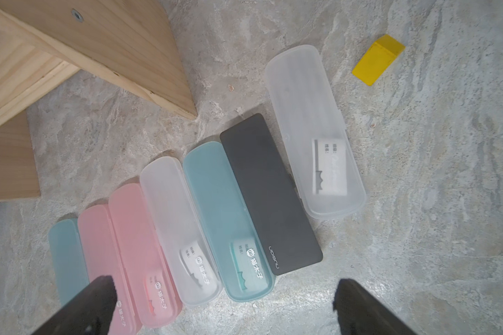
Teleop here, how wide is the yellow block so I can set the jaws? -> 3.0 centimeters
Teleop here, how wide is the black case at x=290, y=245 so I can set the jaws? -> 7.0 centimeters
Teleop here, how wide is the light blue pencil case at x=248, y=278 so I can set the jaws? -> 7.7 centimeters
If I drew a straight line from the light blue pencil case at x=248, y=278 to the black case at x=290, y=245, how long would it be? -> 7.6 centimeters
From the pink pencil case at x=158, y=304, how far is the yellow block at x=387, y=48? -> 47.3 centimeters
